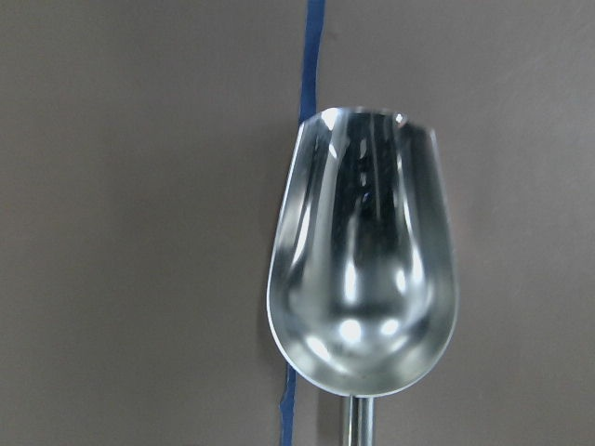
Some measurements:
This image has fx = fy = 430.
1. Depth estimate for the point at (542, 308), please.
Roughly 26.3 cm
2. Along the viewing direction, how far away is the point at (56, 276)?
Roughly 25.7 cm
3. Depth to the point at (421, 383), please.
Roughly 26.9 cm
